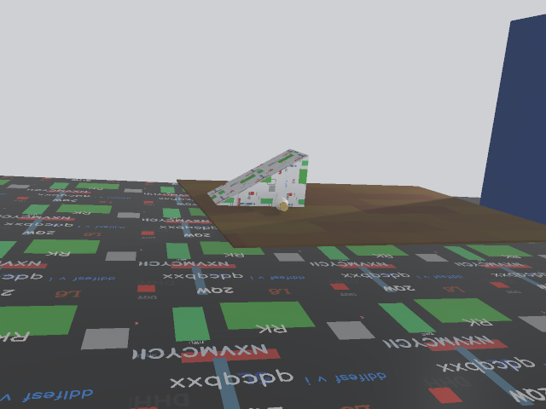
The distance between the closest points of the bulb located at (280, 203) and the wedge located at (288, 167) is 1.6 cm.
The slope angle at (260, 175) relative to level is 30 degrees.
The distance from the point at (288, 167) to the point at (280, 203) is 6.4 cm.
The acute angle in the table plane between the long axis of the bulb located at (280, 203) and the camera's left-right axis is 83 degrees.
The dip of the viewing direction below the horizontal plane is 12 degrees.
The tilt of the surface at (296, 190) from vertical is 0 degrees.
